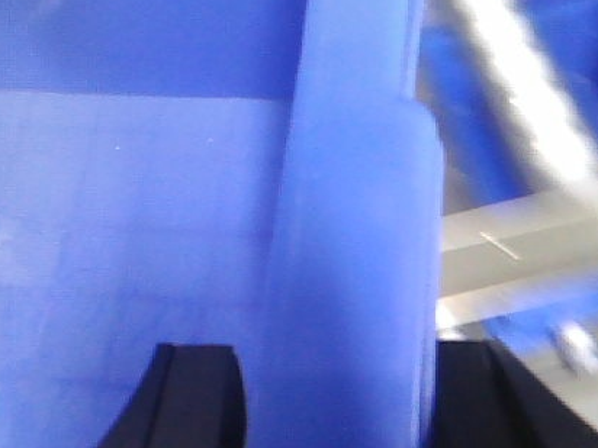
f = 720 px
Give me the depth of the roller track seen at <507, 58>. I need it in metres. 0.467 m
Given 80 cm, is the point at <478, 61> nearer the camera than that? Yes
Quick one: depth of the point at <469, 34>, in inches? 19.5 in
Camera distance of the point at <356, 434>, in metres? 0.095 m
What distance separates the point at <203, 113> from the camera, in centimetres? 31.1 cm
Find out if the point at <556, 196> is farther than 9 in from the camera Yes
